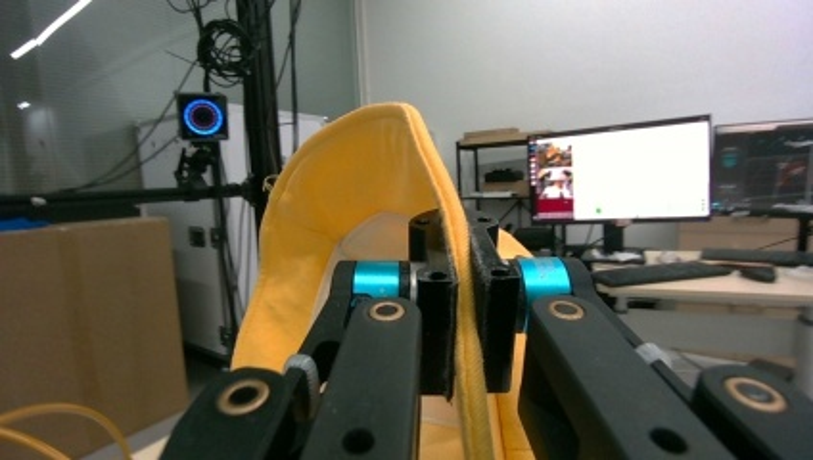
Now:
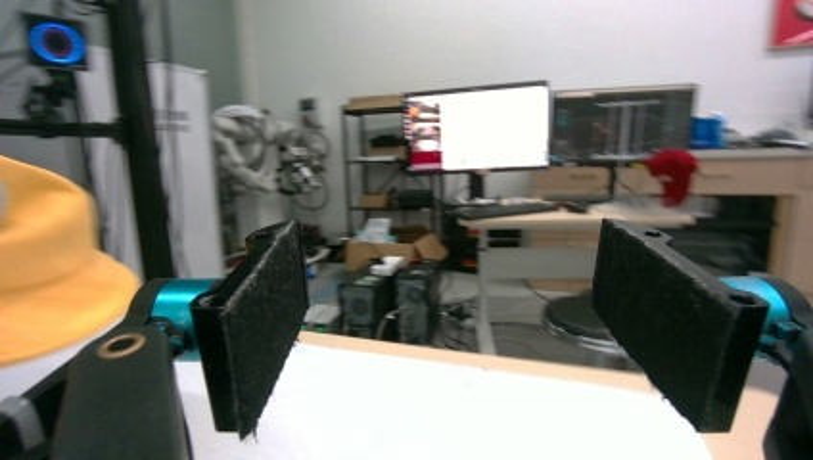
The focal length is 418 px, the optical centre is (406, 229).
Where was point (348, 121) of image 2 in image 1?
[461, 156]
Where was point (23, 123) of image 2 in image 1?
[174, 191]
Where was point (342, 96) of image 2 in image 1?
[457, 132]
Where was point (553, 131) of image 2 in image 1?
[716, 173]
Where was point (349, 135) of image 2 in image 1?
[463, 170]
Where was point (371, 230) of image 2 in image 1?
hidden
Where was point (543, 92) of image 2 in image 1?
[704, 129]
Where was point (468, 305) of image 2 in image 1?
hidden
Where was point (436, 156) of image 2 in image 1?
[566, 204]
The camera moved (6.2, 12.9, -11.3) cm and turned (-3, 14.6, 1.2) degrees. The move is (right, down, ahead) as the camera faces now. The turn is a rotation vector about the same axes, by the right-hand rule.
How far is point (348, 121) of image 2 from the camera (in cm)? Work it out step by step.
Same point in image 1: (461, 156)
Lens distortion: small
Corrected for the turn = (461, 156) rotated by (3, -14.6, -1.2) degrees = (352, 133)
Shift in y = 133 - 121 = 12 px
Pixels from centre = 133 - 229 = -96 px
Depth = (focal length * move down - pixels from centre * move ahead) / shift = (418 * 12.9 - (-96) * (-11.3)) / 12 = (5392.2 - 1084.8) / 12 = 4307.4 / 12 = 358.9 cm
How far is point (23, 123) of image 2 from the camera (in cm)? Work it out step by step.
Same point in image 1: (174, 191)
Lens distortion: small
Corrected for the turn = (174, 191) rotated by (3, -14.6, -1.2) degrees = (4, 166)
Shift in y = 166 - 123 = 43 px
Pixels from centre = 166 - 229 = -63 px
Depth = (focal length * move down - pixels from centre * move ahead) / shift = (418 * 12.9 - (-63) * (-11.3)) / 43 = (5392.2 - 711.9) / 43 = 4680.3 / 43 = 108.8 cm
